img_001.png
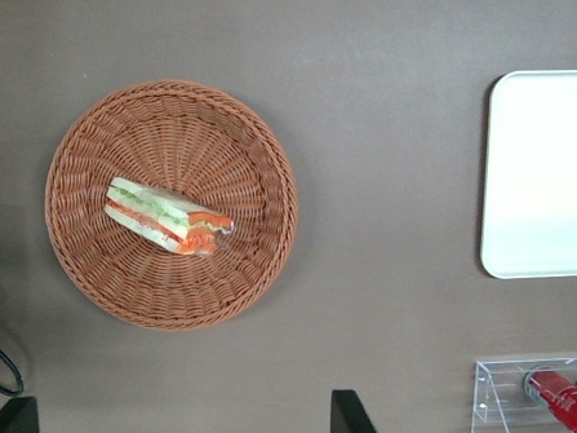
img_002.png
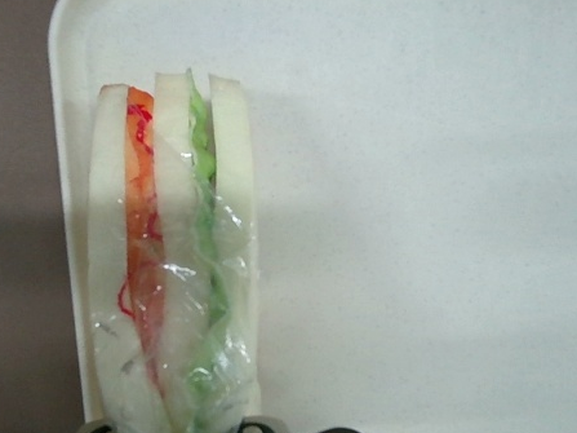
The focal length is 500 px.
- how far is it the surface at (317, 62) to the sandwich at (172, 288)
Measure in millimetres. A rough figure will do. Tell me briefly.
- About 122 millimetres apart.
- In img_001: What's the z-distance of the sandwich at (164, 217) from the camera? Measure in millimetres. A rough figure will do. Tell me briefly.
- The depth is 513 millimetres.
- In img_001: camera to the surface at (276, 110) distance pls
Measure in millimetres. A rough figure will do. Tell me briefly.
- About 626 millimetres.
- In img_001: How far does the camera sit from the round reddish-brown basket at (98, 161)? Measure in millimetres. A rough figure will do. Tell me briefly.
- 592 millimetres from the camera.
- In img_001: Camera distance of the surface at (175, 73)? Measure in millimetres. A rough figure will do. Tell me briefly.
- 606 millimetres, roughly.
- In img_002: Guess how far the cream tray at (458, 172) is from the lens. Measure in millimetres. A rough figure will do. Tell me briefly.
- 211 millimetres.
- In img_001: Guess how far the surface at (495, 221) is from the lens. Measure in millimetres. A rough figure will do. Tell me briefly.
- The camera is 674 millimetres from the surface at (495, 221).
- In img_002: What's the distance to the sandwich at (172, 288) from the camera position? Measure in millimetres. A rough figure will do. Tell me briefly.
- Roughly 117 millimetres from the viewpoint.
